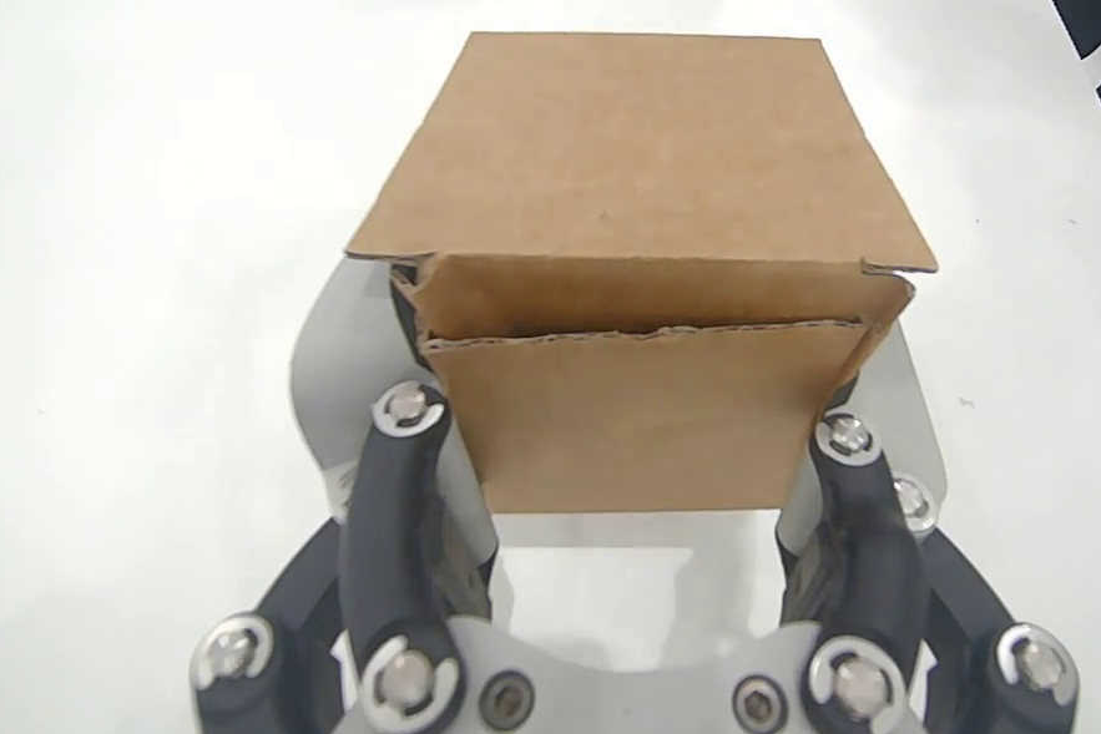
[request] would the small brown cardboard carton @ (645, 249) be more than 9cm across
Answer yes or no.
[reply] no
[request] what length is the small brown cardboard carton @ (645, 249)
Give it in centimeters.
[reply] 10.4cm
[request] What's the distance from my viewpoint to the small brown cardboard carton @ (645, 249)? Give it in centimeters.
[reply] 8.3cm
